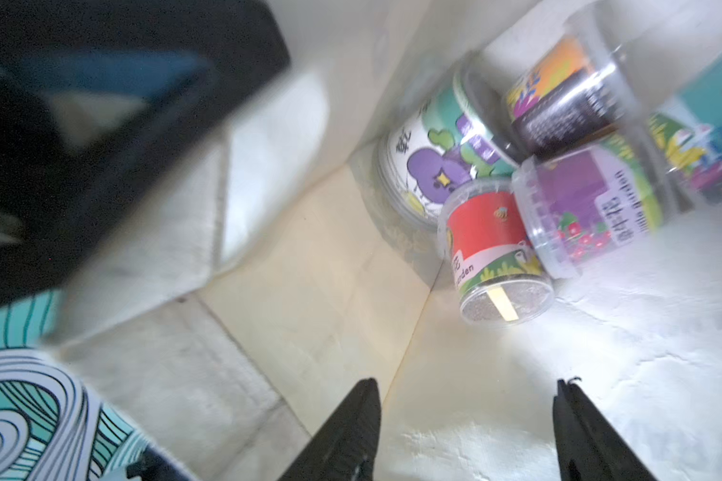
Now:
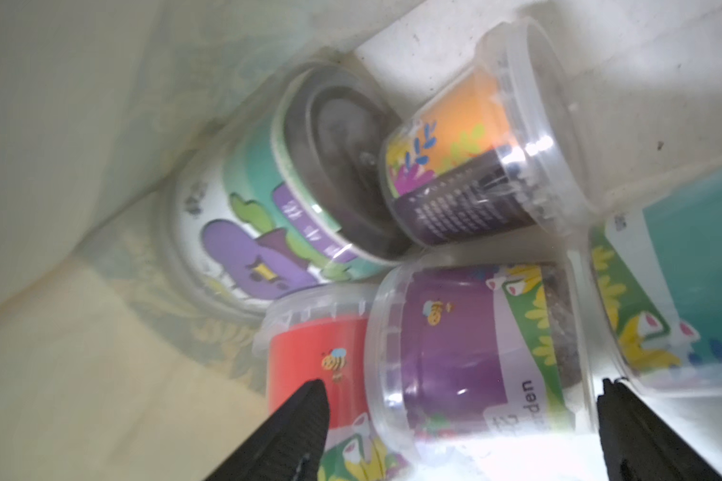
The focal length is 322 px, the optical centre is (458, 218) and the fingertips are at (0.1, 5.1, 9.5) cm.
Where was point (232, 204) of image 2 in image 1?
[429, 136]
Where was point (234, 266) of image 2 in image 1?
[425, 179]
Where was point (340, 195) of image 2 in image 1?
[488, 122]
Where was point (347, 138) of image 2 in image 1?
[483, 101]
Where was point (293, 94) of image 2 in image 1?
[459, 69]
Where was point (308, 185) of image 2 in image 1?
[476, 112]
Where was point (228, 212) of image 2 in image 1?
[427, 141]
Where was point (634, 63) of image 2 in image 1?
[666, 28]
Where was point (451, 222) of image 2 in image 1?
[548, 129]
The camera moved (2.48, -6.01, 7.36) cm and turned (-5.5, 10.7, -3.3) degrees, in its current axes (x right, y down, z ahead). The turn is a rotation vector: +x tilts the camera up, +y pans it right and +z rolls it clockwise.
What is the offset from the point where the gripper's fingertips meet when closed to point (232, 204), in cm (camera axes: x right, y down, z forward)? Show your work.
Same point in image 1: (429, 136)
Lens distortion: small
With the camera's turn undone = (429, 136) rotated by (5.5, -10.7, 3.3) degrees = (371, 95)
Disparity in x = 371 − 232 = 139 px
Pixels from centre = 371 − 458 = -87 px
Depth = (focal length × move right − pixels from centre × move ahead) ÷ disparity = (322 × 2.48 − (-87) × 7.36) ÷ 139 = (798.56 − (-640.32)) ÷ 139 = 1438.88 ÷ 139 = 10.4 cm
Right of the camera = (x − centre x) × depth ÷ focal length = (232 − 458) × 10.4 ÷ 322 = -7.3 cm
Down from the camera = (y − centre y) × depth ÷ focal length = (204 − 218) × 10.4 ÷ 322 = -0.5 cm
From the fingertips = (right, down, depth) − fingertips = (-7.3, -0.5, 10.4) − (0.1, 5.1, 9.5) = (-7.4, -5.6, 0.9) cm
Would closing now pinch that exact spot? no
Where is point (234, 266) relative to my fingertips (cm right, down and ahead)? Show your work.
Same point in image 1: (425, 179)
Lens distortion: small
With the camera's turn undone = (425, 179) rotated by (5.5, -10.7, 3.3) degrees = (365, 141)
Disparity in x = 365 − 234 = 131 px
Pixels from centre = 365 − 458 = -93 px
Depth = (focal length × move right − pixels from centre × move ahead) ÷ disparity = (322 × 2.48 − (-93) × 7.36) ÷ 131 = (798.56 − (-684.48)) ÷ 131 = 1483.04 ÷ 131 = 11.3 cm
Right of the camera = (x − centre x) × depth ÷ focal length = (234 − 458) × 11.3 ÷ 322 = -7.9 cm
Down from the camera = (y − centre y) × depth ÷ focal length = (266 − 218) × 11.3 ÷ 322 = 1.7 cm
From the fingertips = (right, down, depth) − fingertips = (-7.9, 1.7, 11.3) − (0.1, 5.1, 9.5) = (-8.0, -3.4, 1.8) cm
Would closing now pinch that exact spot? no
